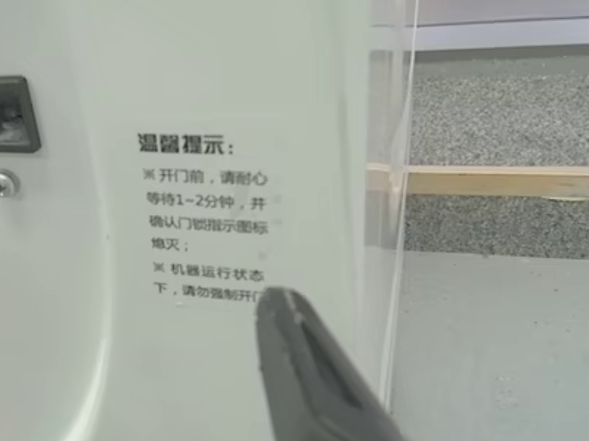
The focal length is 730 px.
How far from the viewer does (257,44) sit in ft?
0.496

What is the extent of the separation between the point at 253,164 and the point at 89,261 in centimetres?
7.0

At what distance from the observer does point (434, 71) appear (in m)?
1.092

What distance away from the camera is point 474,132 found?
0.939m

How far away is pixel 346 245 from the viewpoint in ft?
0.576

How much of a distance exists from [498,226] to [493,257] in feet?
0.143

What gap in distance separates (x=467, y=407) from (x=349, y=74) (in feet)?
2.072

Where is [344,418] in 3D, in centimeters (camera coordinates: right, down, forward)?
(0.5, 2.2, 8.4)

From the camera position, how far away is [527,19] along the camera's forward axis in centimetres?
113.2

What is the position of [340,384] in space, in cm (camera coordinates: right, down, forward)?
(0.5, 2.0, 9.1)

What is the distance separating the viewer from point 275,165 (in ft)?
0.543

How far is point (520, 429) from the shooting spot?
71.8 cm

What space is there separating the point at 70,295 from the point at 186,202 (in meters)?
0.069

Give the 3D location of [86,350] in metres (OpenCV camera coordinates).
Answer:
(-0.066, 0.042, 0.225)

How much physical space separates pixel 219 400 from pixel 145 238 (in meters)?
0.057

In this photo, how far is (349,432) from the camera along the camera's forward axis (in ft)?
0.271

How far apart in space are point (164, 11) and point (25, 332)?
13.5 centimetres

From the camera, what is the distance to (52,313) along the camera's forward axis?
22.6 cm
